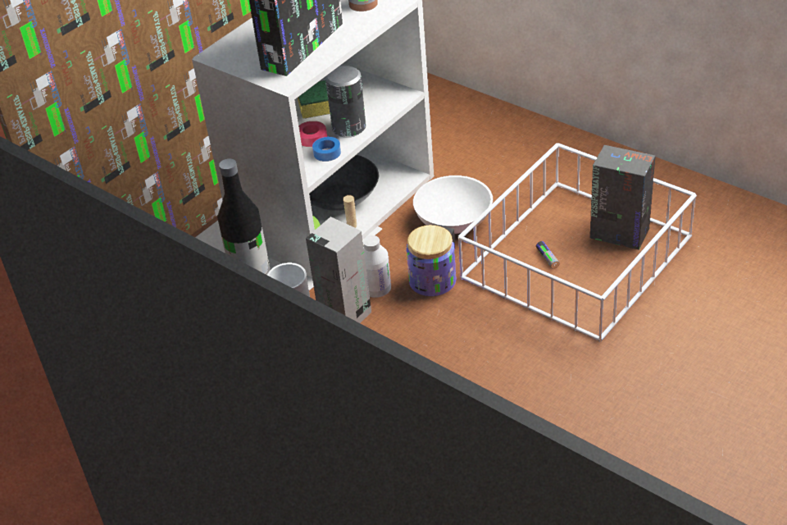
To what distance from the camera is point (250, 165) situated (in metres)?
2.253

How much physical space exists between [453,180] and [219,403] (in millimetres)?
808

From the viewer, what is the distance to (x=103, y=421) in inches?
88.63

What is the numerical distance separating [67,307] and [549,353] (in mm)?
832

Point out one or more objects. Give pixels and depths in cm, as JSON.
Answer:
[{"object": "battery", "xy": [548, 254], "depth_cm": 231.8}, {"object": "cylinder", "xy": [350, 211], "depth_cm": 239.5}]

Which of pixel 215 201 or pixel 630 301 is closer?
pixel 630 301

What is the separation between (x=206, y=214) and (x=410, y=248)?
91.9cm

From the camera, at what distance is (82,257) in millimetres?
1891

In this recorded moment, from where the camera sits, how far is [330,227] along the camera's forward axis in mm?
2143

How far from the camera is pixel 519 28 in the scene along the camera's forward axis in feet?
8.491

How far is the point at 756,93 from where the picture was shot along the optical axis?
7.536 feet

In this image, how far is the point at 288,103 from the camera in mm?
2072

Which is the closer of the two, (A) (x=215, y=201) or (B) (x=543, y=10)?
(B) (x=543, y=10)

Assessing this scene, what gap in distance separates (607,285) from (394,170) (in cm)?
54.5

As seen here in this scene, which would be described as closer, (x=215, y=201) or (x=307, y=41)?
(x=307, y=41)

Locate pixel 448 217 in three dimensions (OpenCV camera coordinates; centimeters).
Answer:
(10.9, -8.9, 244.4)

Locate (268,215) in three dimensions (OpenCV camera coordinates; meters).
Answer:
(-0.237, -0.089, 2.314)

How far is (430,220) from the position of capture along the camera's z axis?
2.436 metres
